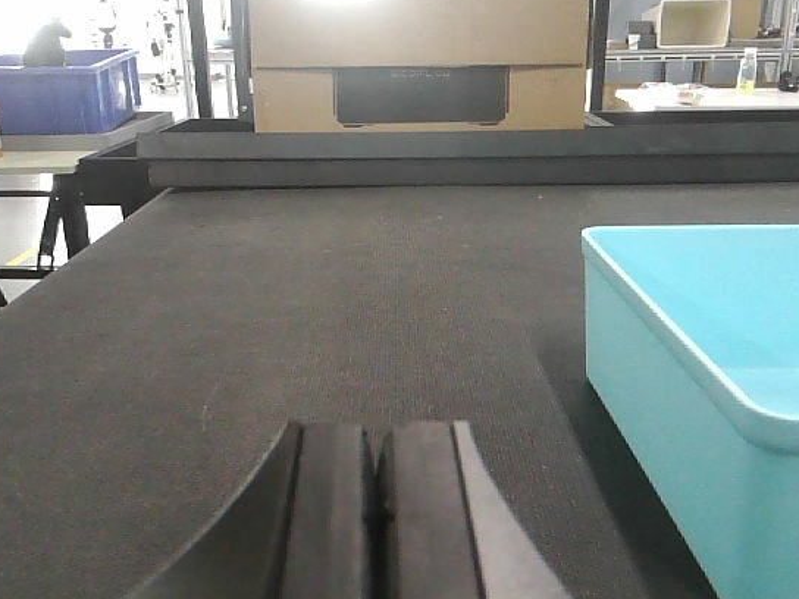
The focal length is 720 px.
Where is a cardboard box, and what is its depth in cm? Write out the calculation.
Position in the image: (416, 46)
Endpoints: (252, 50), (587, 47)
Size in the image = √((587 − 252)² + (50 − 47)²) = 335 px
Physical size ≈ 50.7 cm
Distance = focal length × physical size ÷ size in the image = 720 × 50.7 ÷ 335 = 109.0 cm
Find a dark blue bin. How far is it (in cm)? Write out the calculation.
Position in the image: (49, 90)
Endpoints: (39, 64), (41, 135)
Size in the image = √((41 − 39)² + (135 − 64)²) = 71 px
Physical size ≈ 16.6 cm
Distance = focal length × physical size ÷ size in the image = 720 × 16.6 ÷ 71 = 168.3 cm
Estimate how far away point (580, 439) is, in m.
0.41
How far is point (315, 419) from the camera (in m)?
0.44
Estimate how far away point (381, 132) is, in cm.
106.1
